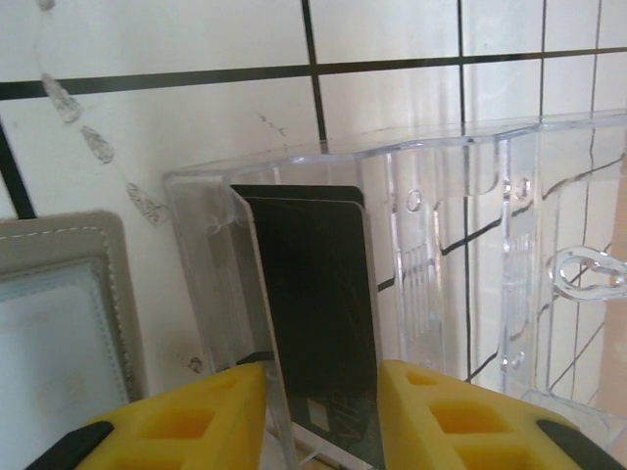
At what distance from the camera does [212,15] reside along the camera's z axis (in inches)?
4.62

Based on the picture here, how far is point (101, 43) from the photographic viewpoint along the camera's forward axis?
0.101 meters

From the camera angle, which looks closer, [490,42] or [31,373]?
[31,373]

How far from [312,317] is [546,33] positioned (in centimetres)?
26.4

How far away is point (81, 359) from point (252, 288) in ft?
0.171

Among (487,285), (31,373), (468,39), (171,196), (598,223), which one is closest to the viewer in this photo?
(31,373)

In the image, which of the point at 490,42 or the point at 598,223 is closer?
the point at 490,42

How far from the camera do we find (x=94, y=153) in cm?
10.4

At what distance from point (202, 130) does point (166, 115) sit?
0.012 metres

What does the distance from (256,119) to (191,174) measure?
3.0 cm

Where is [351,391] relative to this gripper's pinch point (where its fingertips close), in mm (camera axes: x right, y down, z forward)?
(9, 9, 17)

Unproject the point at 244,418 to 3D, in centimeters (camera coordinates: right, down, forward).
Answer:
(-1.3, 3.3, 7.1)

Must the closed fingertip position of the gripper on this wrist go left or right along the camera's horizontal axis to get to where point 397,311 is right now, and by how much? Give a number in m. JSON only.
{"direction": "right", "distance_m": 0.041}

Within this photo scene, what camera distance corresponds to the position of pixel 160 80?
111mm

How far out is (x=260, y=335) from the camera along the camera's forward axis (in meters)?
0.136

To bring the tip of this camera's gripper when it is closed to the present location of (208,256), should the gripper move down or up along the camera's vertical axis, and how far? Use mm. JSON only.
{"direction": "up", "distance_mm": 29}

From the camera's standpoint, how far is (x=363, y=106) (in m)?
0.162

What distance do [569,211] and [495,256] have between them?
12.6 centimetres

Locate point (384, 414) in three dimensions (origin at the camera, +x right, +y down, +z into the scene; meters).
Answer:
(0.016, 0.039, 0.085)

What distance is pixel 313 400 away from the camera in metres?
0.121

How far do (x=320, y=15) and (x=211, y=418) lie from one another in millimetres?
138

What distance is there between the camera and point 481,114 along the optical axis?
0.219m

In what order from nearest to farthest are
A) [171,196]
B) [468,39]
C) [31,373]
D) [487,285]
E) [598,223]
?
1. [31,373]
2. [171,196]
3. [468,39]
4. [487,285]
5. [598,223]

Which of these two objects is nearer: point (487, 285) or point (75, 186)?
point (75, 186)

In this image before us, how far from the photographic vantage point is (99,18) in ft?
0.327

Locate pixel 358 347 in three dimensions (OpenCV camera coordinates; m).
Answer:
(0.012, 0.029, 0.103)

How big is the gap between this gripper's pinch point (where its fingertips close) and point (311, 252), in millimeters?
32
